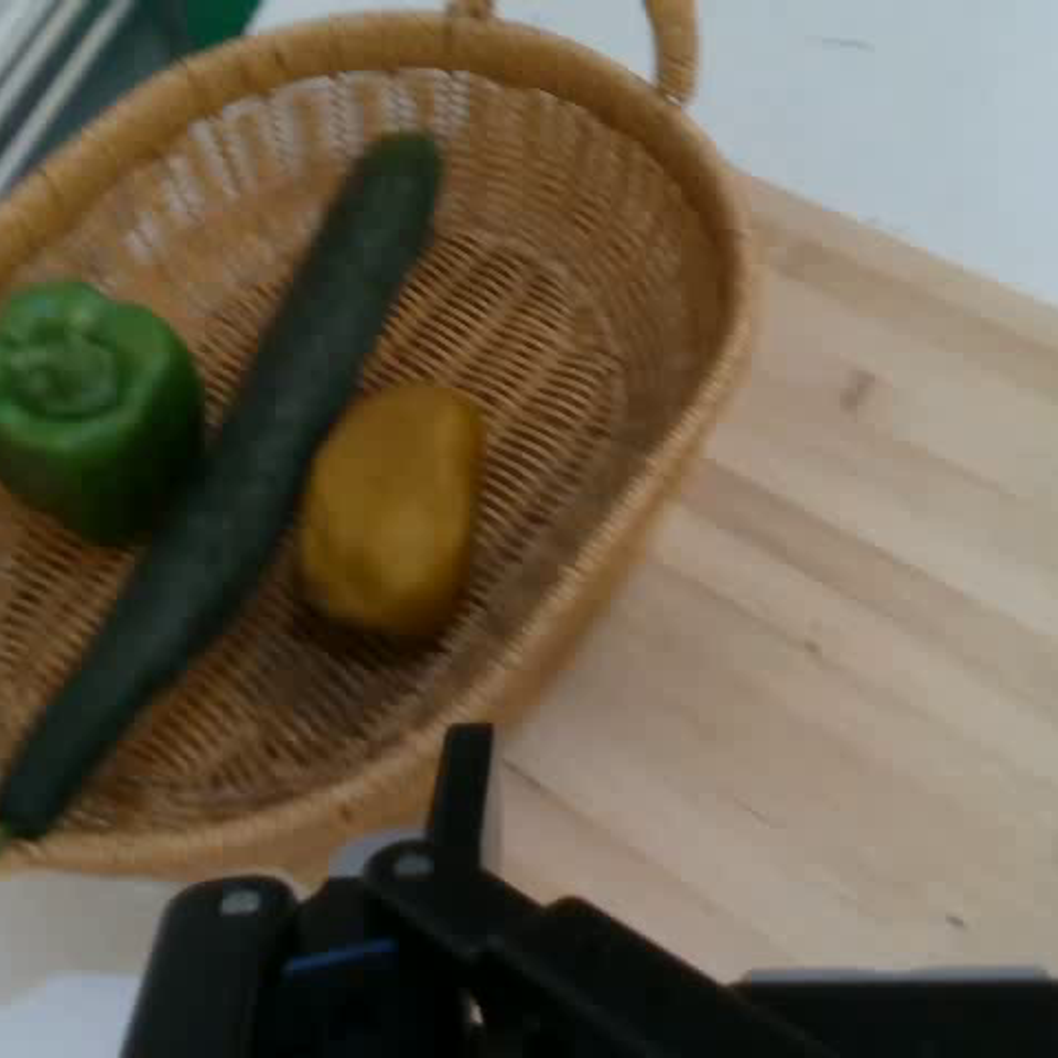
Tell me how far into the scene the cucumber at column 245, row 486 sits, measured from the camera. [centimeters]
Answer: 42.5 centimeters.
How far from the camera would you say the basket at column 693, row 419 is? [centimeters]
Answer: 40.7 centimeters.
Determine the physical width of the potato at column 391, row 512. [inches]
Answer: 2.2 inches.
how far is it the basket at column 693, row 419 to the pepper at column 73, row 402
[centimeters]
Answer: 19.6 centimeters.
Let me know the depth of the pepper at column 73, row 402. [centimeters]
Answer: 42.6 centimeters.
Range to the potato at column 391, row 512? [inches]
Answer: 16.4 inches.
